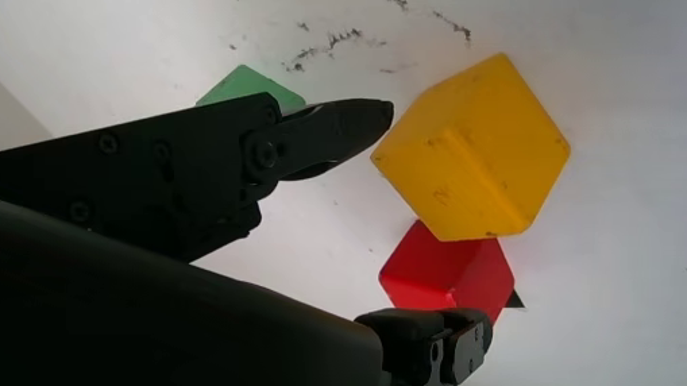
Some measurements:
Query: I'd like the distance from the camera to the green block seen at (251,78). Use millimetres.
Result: 299 millimetres.
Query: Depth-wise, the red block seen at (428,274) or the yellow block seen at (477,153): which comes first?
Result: The yellow block.
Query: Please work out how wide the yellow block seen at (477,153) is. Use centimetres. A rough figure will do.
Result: 6 centimetres.
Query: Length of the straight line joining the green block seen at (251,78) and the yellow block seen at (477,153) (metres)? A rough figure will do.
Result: 0.17 metres.
